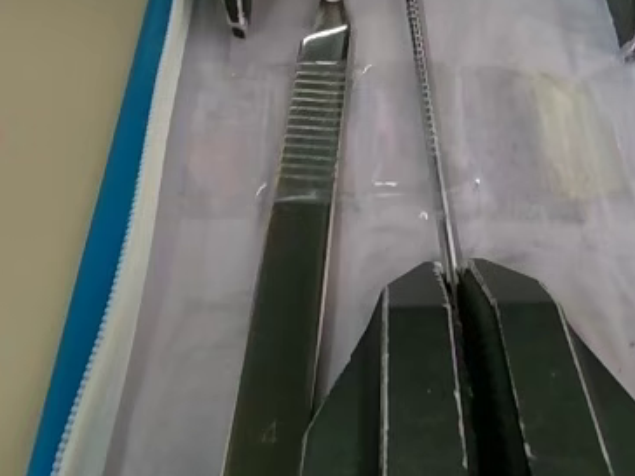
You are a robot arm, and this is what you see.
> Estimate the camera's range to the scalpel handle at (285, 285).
approximately 10.3 cm
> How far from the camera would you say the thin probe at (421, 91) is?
approximately 12.1 cm
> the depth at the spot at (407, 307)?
approximately 8.4 cm
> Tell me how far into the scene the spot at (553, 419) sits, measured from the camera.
approximately 6.2 cm
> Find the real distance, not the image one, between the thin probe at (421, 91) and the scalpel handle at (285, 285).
approximately 4.4 cm
